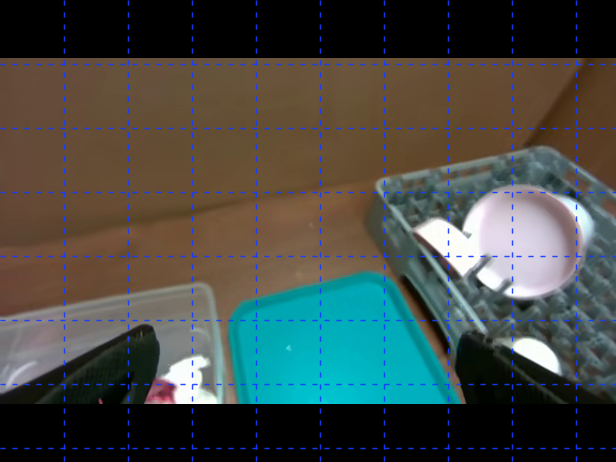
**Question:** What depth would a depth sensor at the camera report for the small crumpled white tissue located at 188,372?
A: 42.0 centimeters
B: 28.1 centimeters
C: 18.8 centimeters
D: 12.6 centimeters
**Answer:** A

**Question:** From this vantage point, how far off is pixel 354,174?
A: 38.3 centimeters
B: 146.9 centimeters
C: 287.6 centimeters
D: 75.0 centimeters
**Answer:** D

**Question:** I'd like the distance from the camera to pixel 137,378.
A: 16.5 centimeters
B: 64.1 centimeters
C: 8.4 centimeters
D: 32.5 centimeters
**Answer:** C

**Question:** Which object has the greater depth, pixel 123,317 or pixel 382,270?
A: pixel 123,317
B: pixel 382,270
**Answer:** B

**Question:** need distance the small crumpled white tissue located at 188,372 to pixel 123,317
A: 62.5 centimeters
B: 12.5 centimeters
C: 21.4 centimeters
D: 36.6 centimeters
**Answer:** B

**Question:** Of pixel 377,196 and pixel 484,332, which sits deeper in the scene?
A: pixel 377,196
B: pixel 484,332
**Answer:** A

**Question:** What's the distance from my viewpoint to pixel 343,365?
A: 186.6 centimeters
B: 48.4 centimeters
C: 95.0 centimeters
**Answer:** B

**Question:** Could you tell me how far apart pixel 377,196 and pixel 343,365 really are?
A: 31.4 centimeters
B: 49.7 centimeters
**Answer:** A

